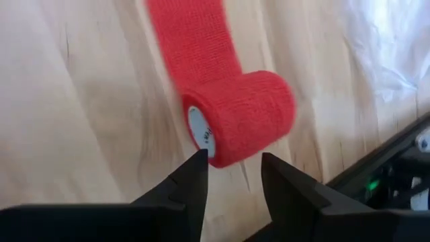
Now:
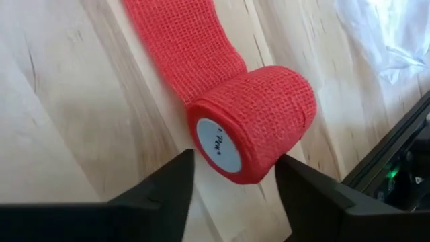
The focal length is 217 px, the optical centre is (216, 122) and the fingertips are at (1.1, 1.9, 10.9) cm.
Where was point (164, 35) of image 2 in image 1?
[175, 35]
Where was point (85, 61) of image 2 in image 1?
[109, 49]
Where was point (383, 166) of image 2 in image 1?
[365, 176]
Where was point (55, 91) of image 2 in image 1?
[83, 71]
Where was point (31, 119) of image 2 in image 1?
[62, 92]
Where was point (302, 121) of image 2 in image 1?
[279, 122]
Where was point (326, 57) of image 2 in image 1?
[326, 70]
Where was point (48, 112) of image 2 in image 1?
[76, 87]
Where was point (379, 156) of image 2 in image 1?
[363, 168]
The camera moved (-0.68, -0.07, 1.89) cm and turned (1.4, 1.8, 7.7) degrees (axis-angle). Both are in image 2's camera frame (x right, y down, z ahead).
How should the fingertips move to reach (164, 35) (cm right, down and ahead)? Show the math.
Match in image 1: (175, 35)
Lens distortion: small
Without the rotation = (175, 35) rotated by (-1.4, -1.8, -7.7) degrees = (157, 47)
Disparity in y = 47 − 35 = 12 px
Pixels from centre = 47 − 122 = -75 px
Depth = (focal length × move down − pixels from centre × move ahead) / disparity = (217 × (-0.07) − (-75) × 1.89) / 12 = (-15.19 − (-141.75)) / 12 = 126.56 / 12 = 10.5 cm
Right of the camera = (x − centre x) × depth / focal length = (164 − 216) × 10.5 / 217 = -2.5 cm
Down from the camera = (y − centre y) × depth / focal length = (35 − 122) × 10.5 / 217 = -4.2 cm
Offset = (right, down, depth) − fingertips = (-2.5, -4.2, 10.5) − (1.1, 1.9, 10.9) = (-3.6, -6.1, -0.4) cm
Between the fingers? no
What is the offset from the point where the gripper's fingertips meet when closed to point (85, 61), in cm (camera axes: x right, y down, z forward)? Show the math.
Match in image 1: (109, 49)
Lens distortion: small
Without the rotation = (109, 49) rotated by (-1.4, -1.8, -7.7) degrees = (93, 69)
Disparity in x = 93 − 85 = 8 px, too small to triangulate
Estimated depth ≈ 9.9 cm
Right of the camera = (x − centre x) × depth / focal length = (85 − 216) × 9.9 / 217 = -6.0 cm
Down from the camera = (y − centre y) × depth / focal length = (61 − 122) × 9.9 / 217 = -2.8 cm
Offset = (right, down, depth) − fingertips = (-6.0, -2.8, 9.9) − (1.1, 1.9, 10.9) = (-7.1, -4.7, -1.0) cm
Between the fingers? no
